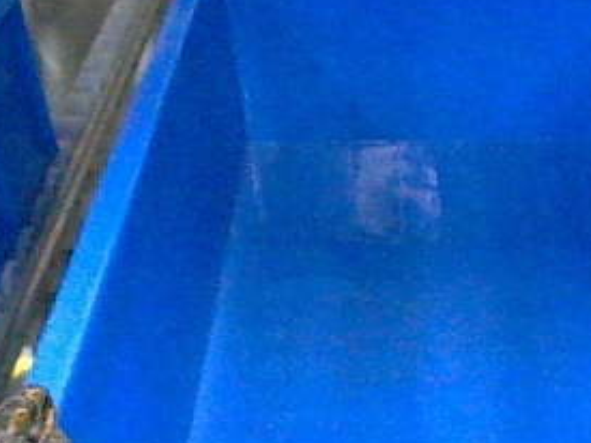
* **farther from viewpoint the surface at <387, 420> vs the surface at <344, 254>:** the surface at <344, 254>
* **the surface at <359, 306> depth value:** 60 centimetres
* **distance between the surface at <359, 306> and the surface at <231, 93>:** 21 centimetres
* **real distance the surface at <473, 160> to the surface at <344, 254>:** 15 centimetres
* **estimated depth of the surface at <473, 160>:** 71 centimetres
* **distance from camera to the surface at <246, 205>:** 69 centimetres
* **estimated 3D distance, the surface at <482, 235> to the surface at <246, 205>:** 19 centimetres
